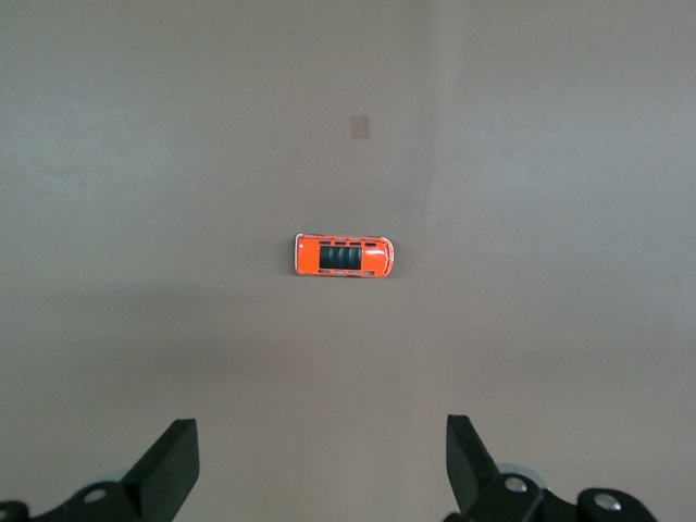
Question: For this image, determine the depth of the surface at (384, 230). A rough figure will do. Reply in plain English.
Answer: The depth of the surface at (384, 230) is 559 millimetres.

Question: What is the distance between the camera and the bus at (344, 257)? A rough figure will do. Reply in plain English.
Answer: From the lens, the bus at (344, 257) is about 509 millimetres away.

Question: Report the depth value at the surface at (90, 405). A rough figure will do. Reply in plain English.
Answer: The camera is separated from the surface at (90, 405) by 569 millimetres.

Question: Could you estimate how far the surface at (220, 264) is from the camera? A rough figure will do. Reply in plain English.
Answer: The surface at (220, 264) lies at roughly 555 millimetres from the camera.

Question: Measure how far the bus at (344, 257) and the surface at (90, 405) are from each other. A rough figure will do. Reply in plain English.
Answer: In the real scene, the bus at (344, 257) and the surface at (90, 405) are separated by 404 millimetres, point to point.

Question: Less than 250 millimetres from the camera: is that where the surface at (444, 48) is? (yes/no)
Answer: no

